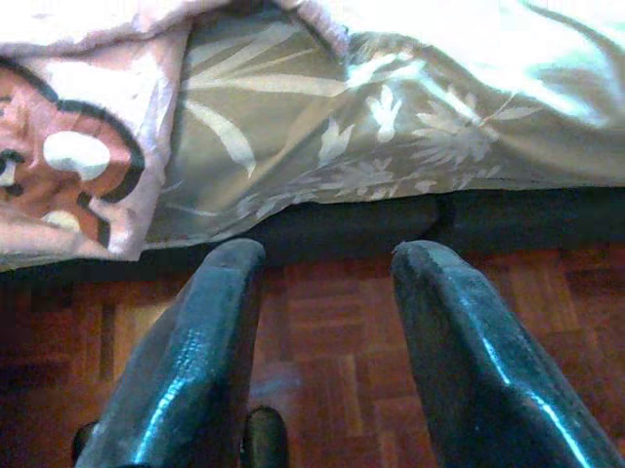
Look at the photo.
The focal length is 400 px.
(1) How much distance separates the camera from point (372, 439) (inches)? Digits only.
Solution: 26.4
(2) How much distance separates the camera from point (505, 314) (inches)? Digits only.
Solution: 2.5
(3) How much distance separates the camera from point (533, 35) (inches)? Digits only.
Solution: 13.9
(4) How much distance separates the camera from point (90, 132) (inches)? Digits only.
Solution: 11.8
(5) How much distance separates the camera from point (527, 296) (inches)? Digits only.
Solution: 30.7
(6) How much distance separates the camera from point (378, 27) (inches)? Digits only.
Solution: 13.3
